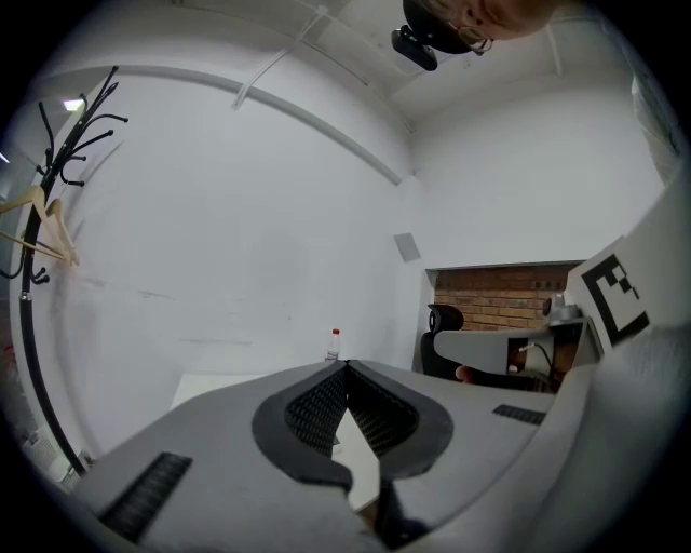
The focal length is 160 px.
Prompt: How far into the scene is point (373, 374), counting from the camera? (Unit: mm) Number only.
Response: 84

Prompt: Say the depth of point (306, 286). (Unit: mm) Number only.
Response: 768

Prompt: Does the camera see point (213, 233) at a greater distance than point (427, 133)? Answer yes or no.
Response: no

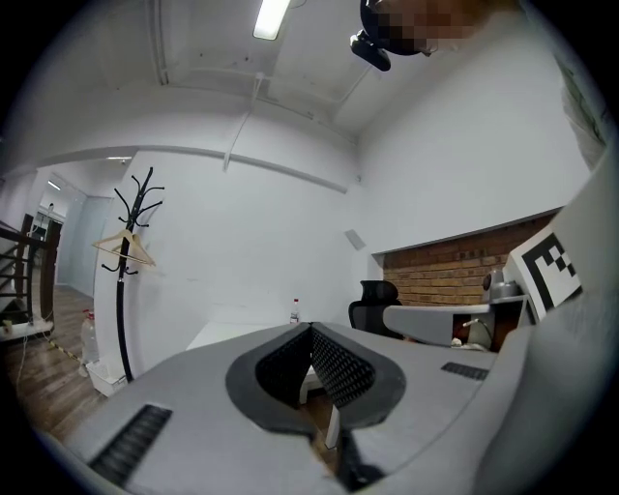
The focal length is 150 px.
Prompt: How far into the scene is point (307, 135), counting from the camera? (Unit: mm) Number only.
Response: 1535

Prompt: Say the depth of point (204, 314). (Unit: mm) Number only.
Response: 884

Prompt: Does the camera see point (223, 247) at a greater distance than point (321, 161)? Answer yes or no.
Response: no

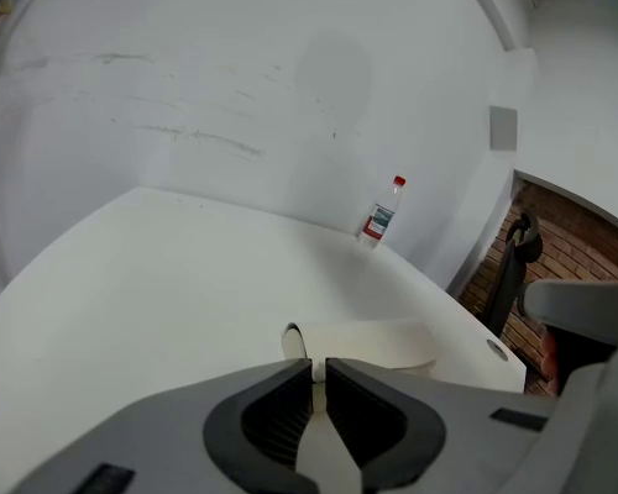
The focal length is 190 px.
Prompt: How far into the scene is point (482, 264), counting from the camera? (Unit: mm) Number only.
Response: 836

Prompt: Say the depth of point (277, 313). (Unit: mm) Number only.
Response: 198

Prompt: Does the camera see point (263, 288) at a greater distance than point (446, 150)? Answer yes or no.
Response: no

